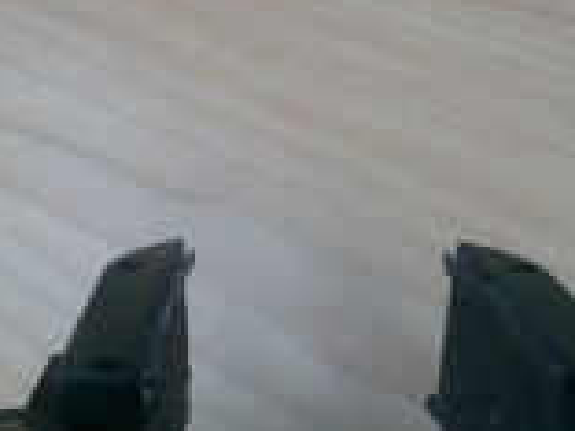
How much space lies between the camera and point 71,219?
15.8cm

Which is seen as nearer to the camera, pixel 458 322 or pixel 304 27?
pixel 458 322

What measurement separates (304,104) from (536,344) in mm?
105

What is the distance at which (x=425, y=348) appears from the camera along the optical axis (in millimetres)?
146

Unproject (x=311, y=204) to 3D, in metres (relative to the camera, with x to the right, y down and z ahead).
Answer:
(0.005, -0.002, 0.162)

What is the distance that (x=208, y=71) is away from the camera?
18.1 cm

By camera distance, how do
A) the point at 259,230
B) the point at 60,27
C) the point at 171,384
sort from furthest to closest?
the point at 60,27 → the point at 259,230 → the point at 171,384

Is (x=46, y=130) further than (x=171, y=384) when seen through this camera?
Yes

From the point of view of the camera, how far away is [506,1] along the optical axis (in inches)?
7.72

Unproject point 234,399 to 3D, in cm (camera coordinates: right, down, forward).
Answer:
(-1.0, 3.2, 13.8)

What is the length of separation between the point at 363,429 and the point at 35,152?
88 millimetres

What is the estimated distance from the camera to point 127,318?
83mm

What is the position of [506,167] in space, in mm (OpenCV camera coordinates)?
(45, -10, 169)

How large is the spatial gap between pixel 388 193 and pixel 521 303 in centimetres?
7.9

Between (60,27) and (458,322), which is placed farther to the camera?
(60,27)

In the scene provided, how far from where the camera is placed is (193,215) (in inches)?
6.30

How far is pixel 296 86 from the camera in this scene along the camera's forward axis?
0.180 meters

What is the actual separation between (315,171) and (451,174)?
0.091ft

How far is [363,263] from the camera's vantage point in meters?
0.155

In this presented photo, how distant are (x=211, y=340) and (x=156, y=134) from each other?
0.164 ft

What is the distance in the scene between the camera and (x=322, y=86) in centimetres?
18.0

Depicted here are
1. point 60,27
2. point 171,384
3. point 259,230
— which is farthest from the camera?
point 60,27
